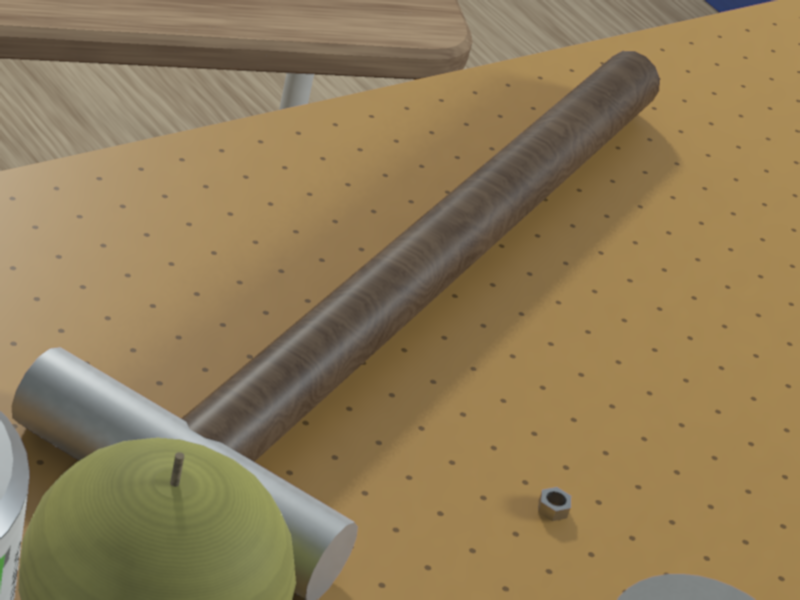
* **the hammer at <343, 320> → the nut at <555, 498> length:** 9.0 cm
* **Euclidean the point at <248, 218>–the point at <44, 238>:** 7.6 cm
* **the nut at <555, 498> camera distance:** 66.9 cm
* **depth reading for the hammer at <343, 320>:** 68.0 cm
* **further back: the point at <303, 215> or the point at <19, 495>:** the point at <303, 215>
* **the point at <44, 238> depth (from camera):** 72.2 cm
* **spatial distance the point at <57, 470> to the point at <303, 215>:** 16.6 cm
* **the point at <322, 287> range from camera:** 73.2 cm
